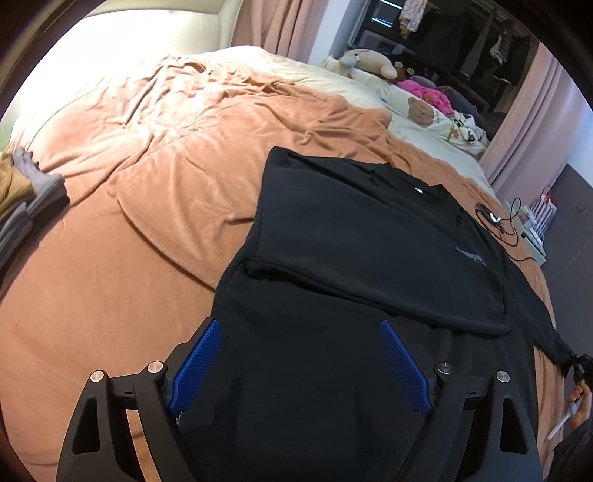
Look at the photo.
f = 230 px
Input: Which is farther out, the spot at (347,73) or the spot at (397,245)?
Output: The spot at (347,73).
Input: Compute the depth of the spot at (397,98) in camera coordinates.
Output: 105.6 centimetres.
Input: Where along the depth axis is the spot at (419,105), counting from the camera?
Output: 103.8 centimetres.
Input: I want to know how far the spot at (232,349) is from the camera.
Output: 15.4 centimetres.
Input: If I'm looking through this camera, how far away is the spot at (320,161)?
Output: 37.7 centimetres.
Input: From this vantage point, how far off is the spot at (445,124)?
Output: 104.9 centimetres.
